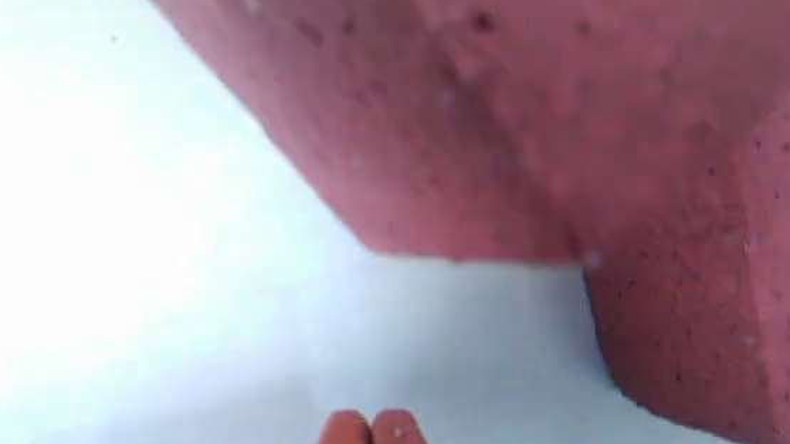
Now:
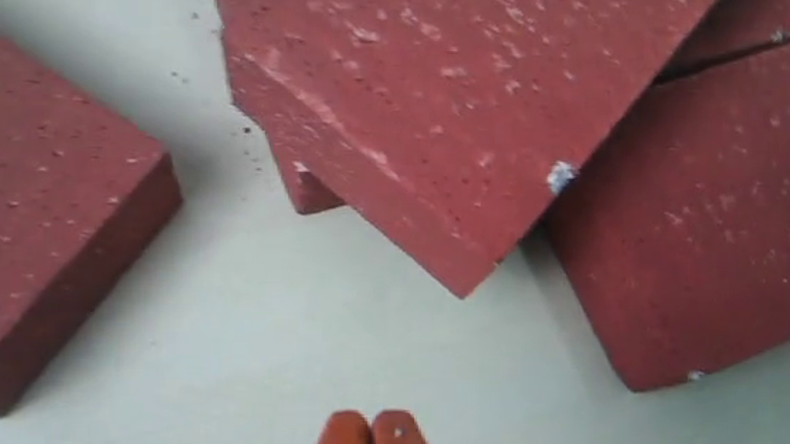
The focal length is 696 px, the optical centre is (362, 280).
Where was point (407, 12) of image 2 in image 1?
out of view
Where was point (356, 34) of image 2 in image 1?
out of view
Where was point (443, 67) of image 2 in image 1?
out of view
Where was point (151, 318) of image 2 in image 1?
out of view
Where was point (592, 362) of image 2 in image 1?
[571, 346]
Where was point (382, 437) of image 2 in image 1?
on the gripper
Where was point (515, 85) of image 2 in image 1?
out of view
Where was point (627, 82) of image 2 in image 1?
out of view
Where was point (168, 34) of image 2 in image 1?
out of view
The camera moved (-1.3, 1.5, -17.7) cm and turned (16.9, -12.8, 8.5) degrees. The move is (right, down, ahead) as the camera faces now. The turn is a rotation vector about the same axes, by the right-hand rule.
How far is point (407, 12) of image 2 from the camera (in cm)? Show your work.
Same point in image 1: out of view, so can't triangulate
Depth ≈ 24.1 cm
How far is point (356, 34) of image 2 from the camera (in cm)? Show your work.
Same point in image 1: out of view, so can't triangulate
Depth ≈ 23.7 cm
